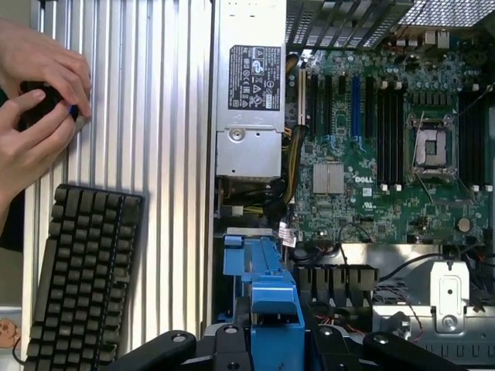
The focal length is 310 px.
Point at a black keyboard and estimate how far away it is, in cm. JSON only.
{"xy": [74, 335], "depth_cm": 40.9}
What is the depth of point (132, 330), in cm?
44.8
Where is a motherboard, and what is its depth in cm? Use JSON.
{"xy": [396, 156], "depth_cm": 43.6}
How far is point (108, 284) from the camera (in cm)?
41.3
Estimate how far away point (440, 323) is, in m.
0.355
